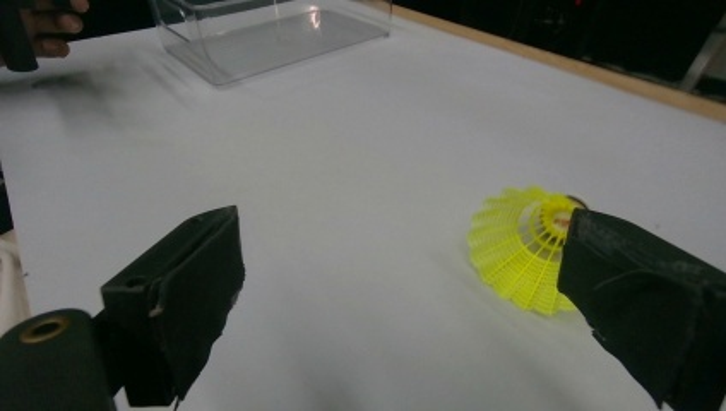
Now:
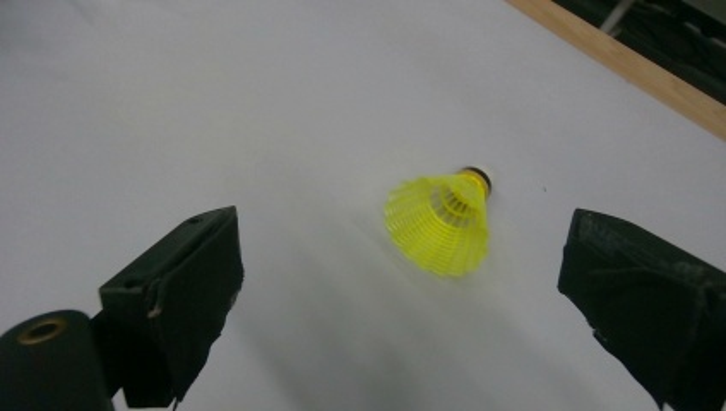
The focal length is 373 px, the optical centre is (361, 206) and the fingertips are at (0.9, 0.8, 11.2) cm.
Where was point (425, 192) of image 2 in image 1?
[513, 223]
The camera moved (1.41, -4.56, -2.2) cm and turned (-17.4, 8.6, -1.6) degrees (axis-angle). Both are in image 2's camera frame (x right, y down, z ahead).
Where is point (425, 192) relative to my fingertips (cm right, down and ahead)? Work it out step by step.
Same point in image 1: (513, 223)
Lens distortion: small
With the camera's turn undone = (513, 223) rotated by (17.4, -8.6, 1.6) degrees = (455, 113)
Disparity in y = 113 - 192 = -79 px
Pixels from centre = 113 - 206 = -93 px
Depth = (focal length * move down - pixels from centre * move ahead) / disparity = (373 * (-4.56) - (-93) * (-2.2)) / (-79) = (-1700.88 - 204.6) / (-79) = -1905.48 / (-79) = 24.1 cm
Right of the camera = (x - centre x) * depth / focal length = (425 - 361) * 24.1 / 373 = 4.1 cm
Down from the camera = (y - centre y) * depth / focal length = (192 - 206) * 24.1 / 373 = -0.9 cm
Offset = (right, down, depth) - fingertips = (4.1, -0.9, 24.1) - (0.9, 0.8, 11.2) = (3.2, -1.7, 12.9) cm
Between the fingers? no
